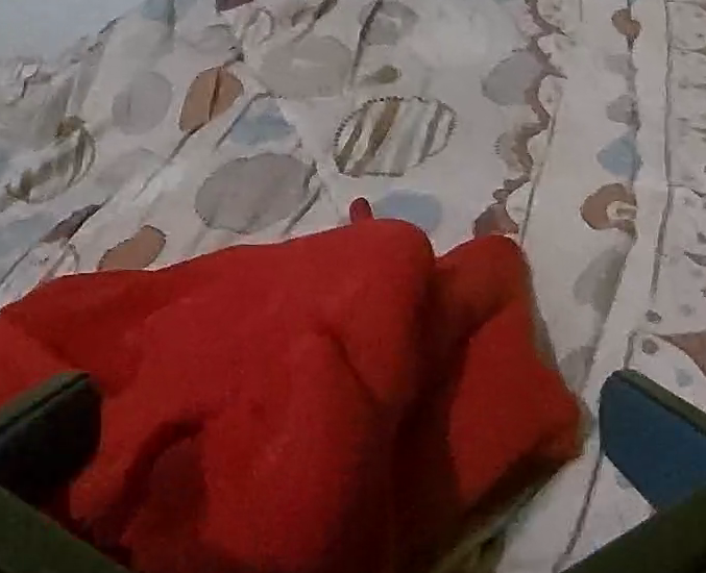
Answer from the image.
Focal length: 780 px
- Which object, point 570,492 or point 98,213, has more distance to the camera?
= point 98,213
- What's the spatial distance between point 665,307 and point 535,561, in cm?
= 11.0
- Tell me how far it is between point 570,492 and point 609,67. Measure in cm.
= 30.7
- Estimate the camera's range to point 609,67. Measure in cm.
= 42.9
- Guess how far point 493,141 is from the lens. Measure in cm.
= 42.9
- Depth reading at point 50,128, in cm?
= 65.0
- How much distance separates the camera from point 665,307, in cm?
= 25.3
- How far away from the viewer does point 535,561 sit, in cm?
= 18.5
